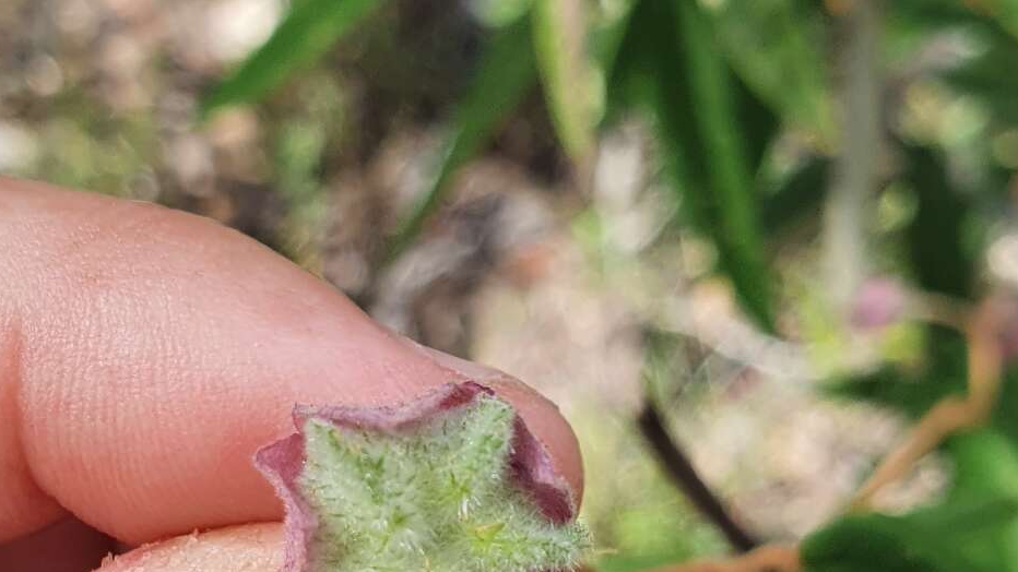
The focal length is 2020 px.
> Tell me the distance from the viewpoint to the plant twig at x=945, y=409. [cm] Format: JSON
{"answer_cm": 16.3}
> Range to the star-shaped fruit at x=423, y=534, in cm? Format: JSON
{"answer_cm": 9.3}
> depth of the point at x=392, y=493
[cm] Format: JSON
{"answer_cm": 9.4}
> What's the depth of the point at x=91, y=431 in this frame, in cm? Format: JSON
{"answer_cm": 12.1}
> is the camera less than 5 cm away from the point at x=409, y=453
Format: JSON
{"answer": false}
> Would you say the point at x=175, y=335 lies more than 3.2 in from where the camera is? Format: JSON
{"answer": true}
